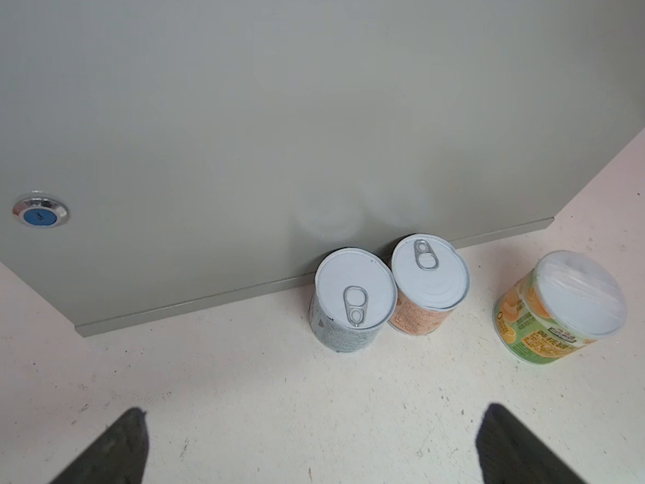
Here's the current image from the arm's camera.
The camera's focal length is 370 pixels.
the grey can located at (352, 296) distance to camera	13.0 inches
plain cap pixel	(561, 302)
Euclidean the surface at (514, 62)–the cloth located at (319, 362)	cloth not found
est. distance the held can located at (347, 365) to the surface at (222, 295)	can't see any held can
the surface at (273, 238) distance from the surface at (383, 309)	4.4 inches
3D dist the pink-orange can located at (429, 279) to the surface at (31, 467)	14.2 inches
